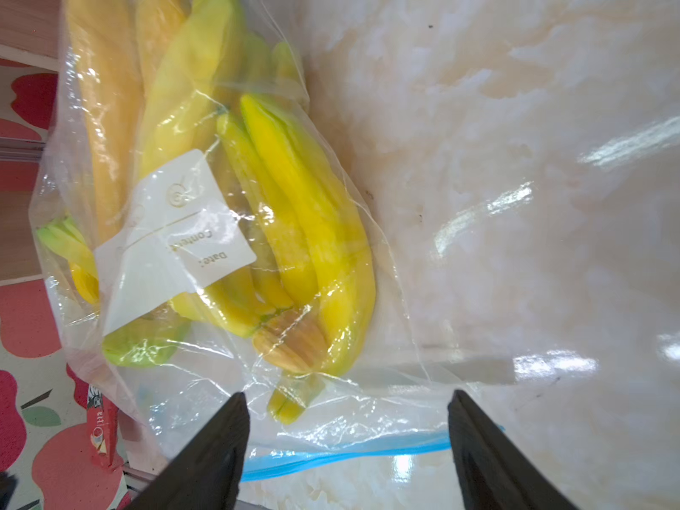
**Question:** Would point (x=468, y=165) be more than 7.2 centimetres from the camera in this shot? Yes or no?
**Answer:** yes

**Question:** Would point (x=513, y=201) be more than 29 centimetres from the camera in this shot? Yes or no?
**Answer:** no

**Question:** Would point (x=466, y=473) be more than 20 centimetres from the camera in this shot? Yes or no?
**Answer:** no

